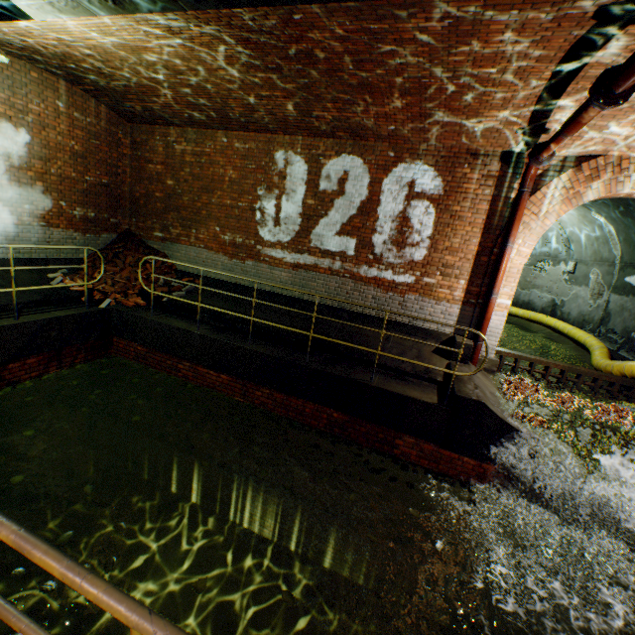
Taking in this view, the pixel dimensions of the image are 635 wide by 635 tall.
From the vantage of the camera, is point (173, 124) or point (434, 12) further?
point (173, 124)

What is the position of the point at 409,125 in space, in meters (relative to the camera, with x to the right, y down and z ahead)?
(1.75, -3.66, 6.05)

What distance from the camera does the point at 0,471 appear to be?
593 centimetres

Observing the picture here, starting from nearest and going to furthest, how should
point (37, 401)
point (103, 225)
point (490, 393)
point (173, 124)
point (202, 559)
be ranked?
point (490, 393)
point (37, 401)
point (202, 559)
point (173, 124)
point (103, 225)

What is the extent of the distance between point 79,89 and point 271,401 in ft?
28.6

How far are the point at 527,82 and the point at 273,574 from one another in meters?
9.61

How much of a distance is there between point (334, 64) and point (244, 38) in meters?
1.31

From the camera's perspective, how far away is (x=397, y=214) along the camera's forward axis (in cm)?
702

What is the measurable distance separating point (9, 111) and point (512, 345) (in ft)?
48.1

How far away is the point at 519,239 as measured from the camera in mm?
6238

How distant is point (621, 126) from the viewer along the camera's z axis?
4.85 metres

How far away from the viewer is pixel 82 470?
24.9 feet

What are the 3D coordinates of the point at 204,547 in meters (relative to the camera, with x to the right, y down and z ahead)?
(-2.47, 5.04, 6.97)

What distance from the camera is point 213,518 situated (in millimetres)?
7254

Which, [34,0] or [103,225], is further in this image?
[103,225]

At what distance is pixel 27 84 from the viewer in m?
6.72

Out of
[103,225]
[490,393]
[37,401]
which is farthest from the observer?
[103,225]

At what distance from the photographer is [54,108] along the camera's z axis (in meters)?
7.25

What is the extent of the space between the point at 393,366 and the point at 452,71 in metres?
4.73

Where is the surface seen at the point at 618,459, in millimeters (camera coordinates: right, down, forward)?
(4868, 2302, 5133)

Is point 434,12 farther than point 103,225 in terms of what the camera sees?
No

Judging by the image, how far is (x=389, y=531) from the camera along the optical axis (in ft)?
19.6

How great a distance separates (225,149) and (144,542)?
31.0 feet
